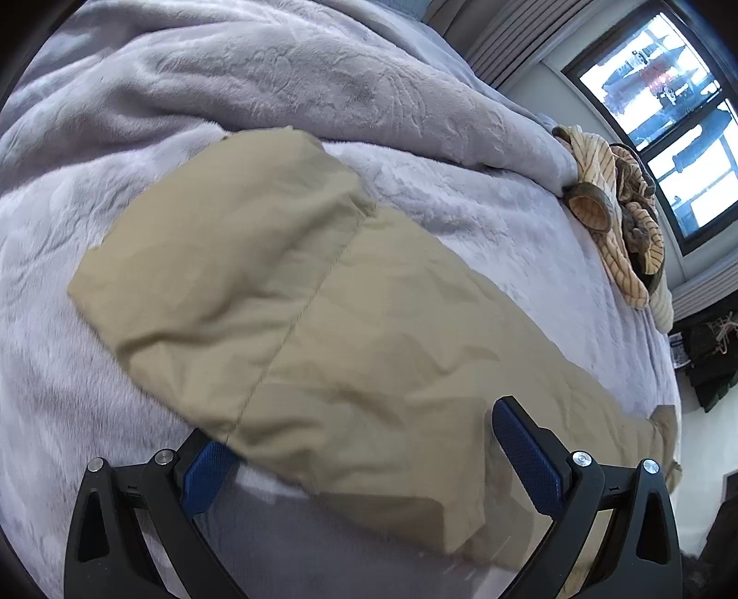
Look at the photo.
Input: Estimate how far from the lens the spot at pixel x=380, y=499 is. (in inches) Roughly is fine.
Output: 3 in from the camera.
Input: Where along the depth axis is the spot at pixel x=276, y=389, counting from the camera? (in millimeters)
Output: About 77 mm from the camera.
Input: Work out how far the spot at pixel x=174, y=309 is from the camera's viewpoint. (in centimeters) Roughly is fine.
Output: The camera is 7 cm from the spot at pixel x=174, y=309.
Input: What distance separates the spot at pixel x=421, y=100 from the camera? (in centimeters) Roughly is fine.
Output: It's about 16 cm away.
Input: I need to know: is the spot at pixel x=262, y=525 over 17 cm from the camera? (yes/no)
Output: No.
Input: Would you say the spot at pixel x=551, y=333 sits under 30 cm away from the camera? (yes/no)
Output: Yes.
